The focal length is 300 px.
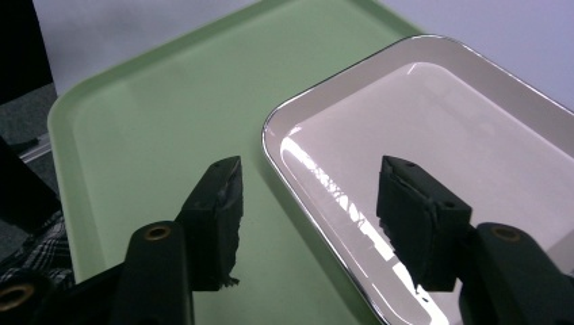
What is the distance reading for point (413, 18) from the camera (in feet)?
0.805

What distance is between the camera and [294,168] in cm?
18.1

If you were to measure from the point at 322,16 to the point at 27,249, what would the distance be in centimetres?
36.5

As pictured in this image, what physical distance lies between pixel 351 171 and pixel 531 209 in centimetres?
9.4

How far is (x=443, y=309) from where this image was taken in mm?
134

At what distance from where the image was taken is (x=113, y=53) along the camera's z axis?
10.47 inches

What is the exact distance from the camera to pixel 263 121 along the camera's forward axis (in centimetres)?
20.5

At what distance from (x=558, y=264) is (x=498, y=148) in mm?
66

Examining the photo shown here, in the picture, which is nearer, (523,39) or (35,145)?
(523,39)

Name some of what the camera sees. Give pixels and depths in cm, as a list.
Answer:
- tray (168, 102): 22.4 cm
- dish (462, 136): 17.9 cm

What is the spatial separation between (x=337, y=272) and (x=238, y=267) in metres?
0.052

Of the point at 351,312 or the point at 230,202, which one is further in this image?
the point at 351,312

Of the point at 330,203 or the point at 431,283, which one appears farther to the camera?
the point at 330,203

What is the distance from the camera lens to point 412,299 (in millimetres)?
138

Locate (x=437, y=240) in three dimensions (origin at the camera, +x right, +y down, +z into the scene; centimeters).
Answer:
(3.7, 1.9, 7.1)

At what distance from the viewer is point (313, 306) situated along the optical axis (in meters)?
0.142

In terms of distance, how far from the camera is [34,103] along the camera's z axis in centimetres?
133.9

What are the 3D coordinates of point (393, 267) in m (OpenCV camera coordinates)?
(0.053, 0.053, 0.147)
